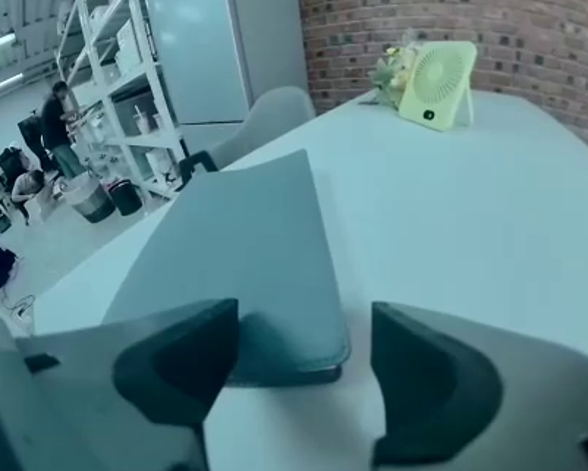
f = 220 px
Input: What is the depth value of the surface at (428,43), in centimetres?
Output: About 28.1 centimetres
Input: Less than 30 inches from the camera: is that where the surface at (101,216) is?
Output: Nope
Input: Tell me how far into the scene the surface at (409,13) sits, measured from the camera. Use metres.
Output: About 0.622 metres
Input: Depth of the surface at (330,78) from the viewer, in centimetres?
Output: About 103.4 centimetres
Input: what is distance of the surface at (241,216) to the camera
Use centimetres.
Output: About 15.2 centimetres
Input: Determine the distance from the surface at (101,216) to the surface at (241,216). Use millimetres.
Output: About 2433 millimetres
